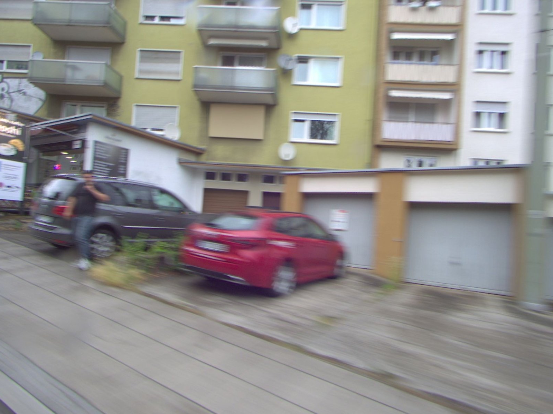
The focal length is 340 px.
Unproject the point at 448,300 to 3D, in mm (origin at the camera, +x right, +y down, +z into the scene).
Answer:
(3509, 1839, 6905)

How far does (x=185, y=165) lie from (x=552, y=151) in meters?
13.9

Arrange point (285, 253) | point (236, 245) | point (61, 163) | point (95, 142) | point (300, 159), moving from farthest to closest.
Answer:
point (61, 163) → point (300, 159) → point (95, 142) → point (285, 253) → point (236, 245)

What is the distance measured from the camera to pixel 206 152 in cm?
1713

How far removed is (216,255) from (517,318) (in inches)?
211

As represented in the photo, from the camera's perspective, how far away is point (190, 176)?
55.5 ft

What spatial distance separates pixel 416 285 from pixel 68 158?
1830 centimetres

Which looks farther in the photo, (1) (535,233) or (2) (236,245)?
(1) (535,233)

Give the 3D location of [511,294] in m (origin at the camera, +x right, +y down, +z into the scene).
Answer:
(5.47, 1.97, 7.89)

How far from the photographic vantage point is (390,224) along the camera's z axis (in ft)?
30.1

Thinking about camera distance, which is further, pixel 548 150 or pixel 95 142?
pixel 95 142

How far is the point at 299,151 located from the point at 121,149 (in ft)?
26.3

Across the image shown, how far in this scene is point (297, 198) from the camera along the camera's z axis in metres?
10.8

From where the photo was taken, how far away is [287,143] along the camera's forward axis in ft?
53.7

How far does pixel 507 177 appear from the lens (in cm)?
805

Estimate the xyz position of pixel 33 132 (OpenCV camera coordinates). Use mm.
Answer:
(-8894, -2599, 12528)

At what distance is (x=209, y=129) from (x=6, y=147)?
8.81m

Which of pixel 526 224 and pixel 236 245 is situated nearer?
pixel 236 245

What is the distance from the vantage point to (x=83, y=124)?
1313 cm

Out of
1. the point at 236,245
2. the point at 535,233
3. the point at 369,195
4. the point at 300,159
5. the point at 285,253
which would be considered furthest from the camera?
the point at 300,159

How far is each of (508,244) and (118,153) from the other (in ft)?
43.6

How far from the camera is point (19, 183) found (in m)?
10.2

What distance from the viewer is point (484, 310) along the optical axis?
20.7ft
